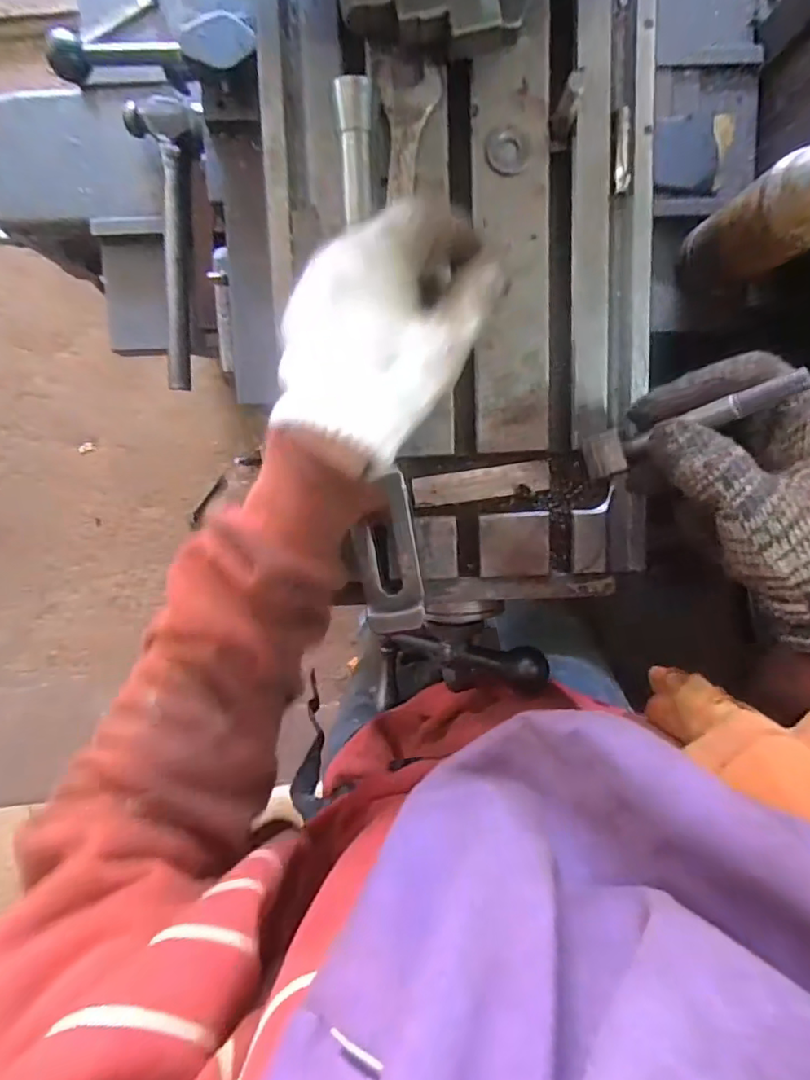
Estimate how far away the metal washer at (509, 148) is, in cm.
35.7
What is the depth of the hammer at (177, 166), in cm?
51.3
